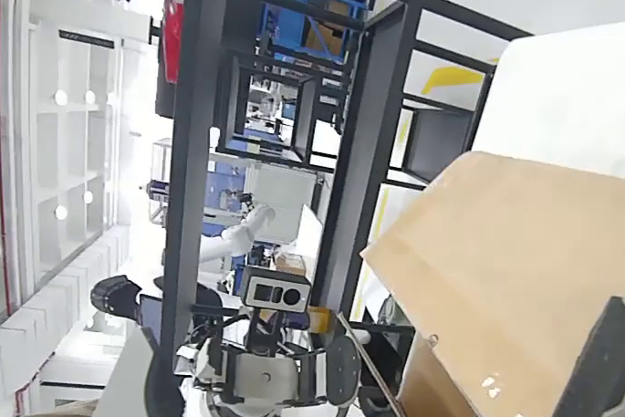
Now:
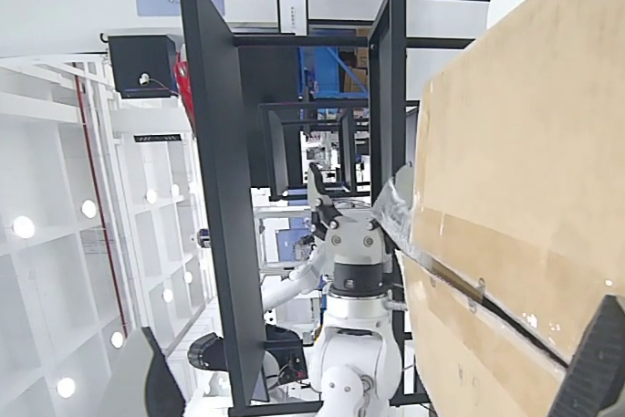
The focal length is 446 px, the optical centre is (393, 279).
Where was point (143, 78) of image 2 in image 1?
out of view
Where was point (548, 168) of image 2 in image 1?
out of view
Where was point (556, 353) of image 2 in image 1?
out of view
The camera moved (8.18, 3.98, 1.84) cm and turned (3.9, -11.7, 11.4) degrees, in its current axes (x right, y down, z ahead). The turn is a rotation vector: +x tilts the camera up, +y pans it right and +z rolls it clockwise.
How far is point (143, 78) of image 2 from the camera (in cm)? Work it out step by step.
In image 1: out of view, so can't triangulate
Depth by eye ≈ 279.5 cm
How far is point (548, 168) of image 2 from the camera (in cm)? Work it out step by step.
In image 1: out of view, so can't triangulate
Depth by eye ≈ 14.2 cm
